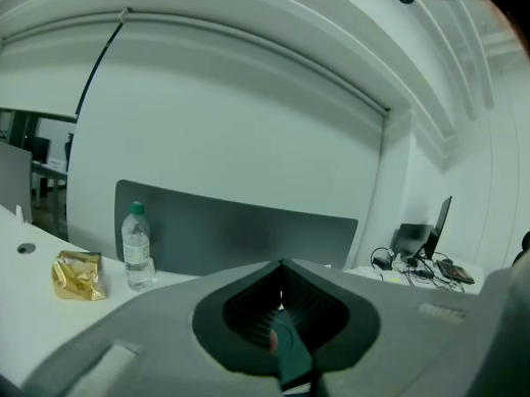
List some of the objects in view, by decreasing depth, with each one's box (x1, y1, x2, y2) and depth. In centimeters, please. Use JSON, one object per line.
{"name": "black monitor", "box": [391, 224, 433, 260], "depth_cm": 85.7}
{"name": "grey desk divider", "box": [114, 180, 357, 276], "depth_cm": 37.0}

